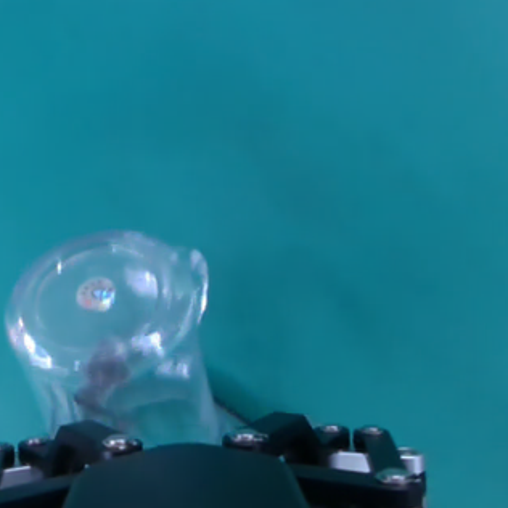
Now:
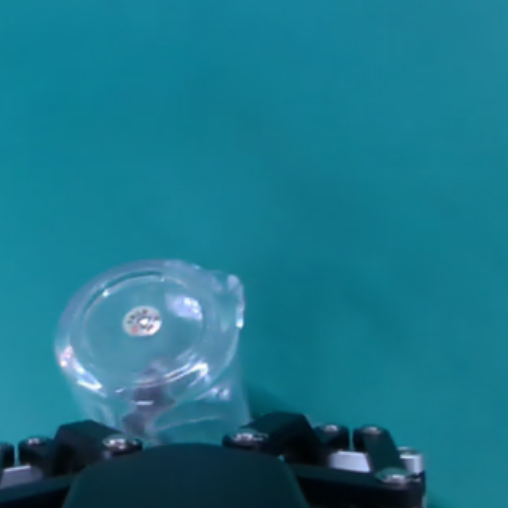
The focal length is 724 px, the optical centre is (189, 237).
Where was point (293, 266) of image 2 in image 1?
[266, 252]
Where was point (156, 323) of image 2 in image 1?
[110, 295]
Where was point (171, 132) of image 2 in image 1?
[147, 112]
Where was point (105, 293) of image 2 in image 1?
[59, 264]
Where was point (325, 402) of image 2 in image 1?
[297, 394]
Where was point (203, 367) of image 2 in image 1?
[156, 340]
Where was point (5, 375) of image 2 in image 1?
out of view
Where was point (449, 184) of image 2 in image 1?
[428, 173]
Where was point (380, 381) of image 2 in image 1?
[350, 373]
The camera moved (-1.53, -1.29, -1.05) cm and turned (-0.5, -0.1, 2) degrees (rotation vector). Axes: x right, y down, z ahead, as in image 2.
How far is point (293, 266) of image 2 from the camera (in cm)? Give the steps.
Match in image 1: (266, 252)
Lens distortion: small
Without the rotation = (266, 252) rotated by (0.5, 0.1, -2) degrees = (268, 243)
Disparity in x = 268 - 293 = -25 px
Pixels from centre = 268 - 189 = 79 px
Depth = (focal length · move right - pixels from centre · move ahead) / disparity = (724 · (-1.53) - 79 · (-1.05)) / (-25) = (-1107.72 - (-82.95)) / (-25) = -1024.77 / (-25) = 41.0 cm
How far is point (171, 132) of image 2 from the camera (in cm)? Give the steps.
Match in image 1: (147, 112)
Lens distortion: small
Without the rotation = (147, 112) rotated by (0.5, 0.1, -2) degrees = (144, 107)
Disparity in x = 144 - 171 = -27 px
Pixels from centre = 144 - 189 = -45 px
Depth = (focal length · move right - pixels from centre · move ahead) / disparity = (724 · (-1.53) - (-45) · (-1.05)) / (-27) = (-1107.72 - 47.25) / (-27) = -1154.97 / (-27) = 42.8 cm
